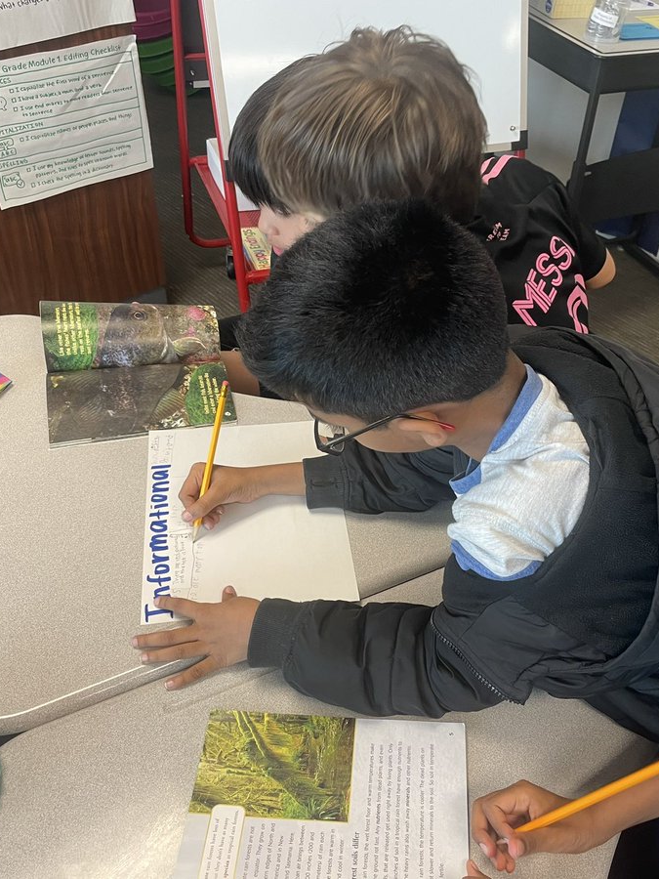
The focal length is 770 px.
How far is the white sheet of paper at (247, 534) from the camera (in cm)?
93.4
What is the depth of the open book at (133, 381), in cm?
112.1
